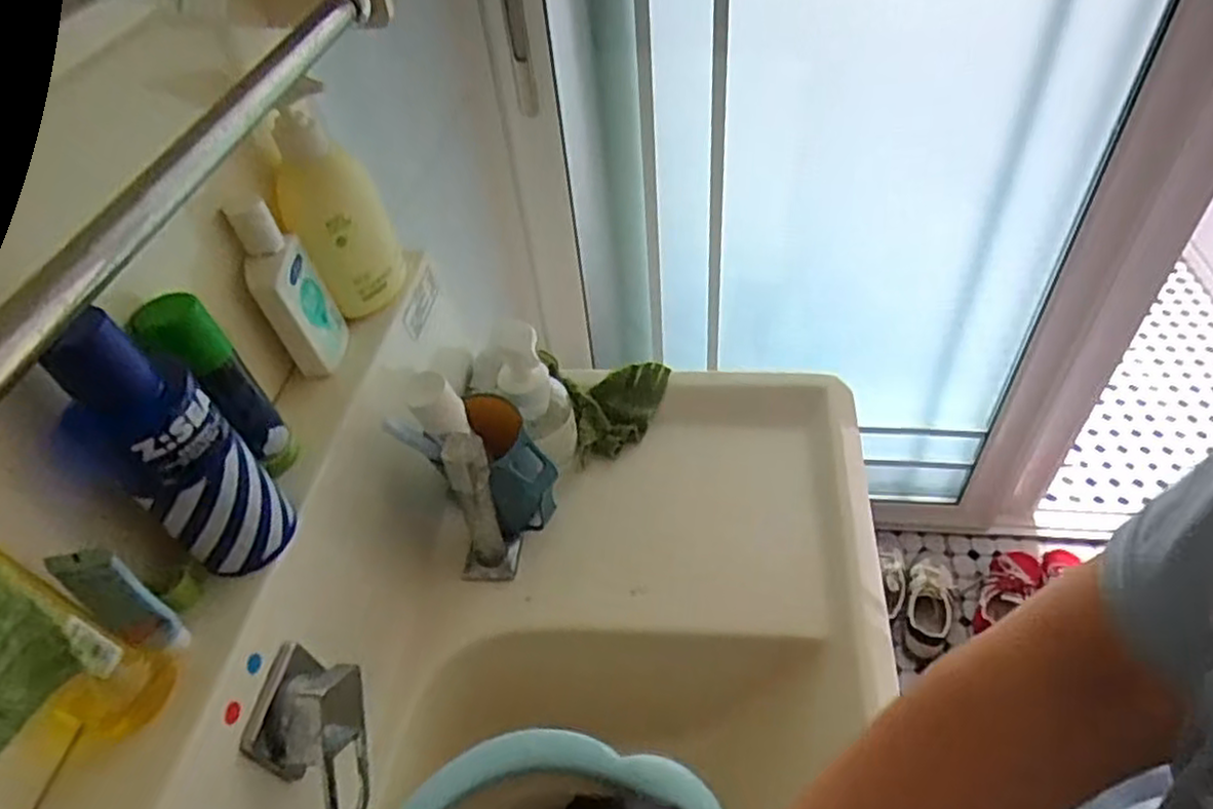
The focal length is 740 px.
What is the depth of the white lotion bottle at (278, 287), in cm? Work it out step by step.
Edges: (234, 198), (335, 371)
Physical size: about 13.7 cm
Size in pixels = sqrt((335 - 234)^2 + (371 - 198)^2) = 200 px
Depth = focal length * physical size / size in pixels = 740 * 13.7 / 200 = 50.7 cm
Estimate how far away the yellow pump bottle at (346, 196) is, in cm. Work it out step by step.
Edges: (274, 117), (396, 297)
Physical size: about 15.7 cm
Size in pixels = sqrt((396 - 274)^2 + (297 - 117)^2) = 217 px
Depth = focal length * physical size / size in pixels = 740 * 15.7 / 217 = 53.5 cm
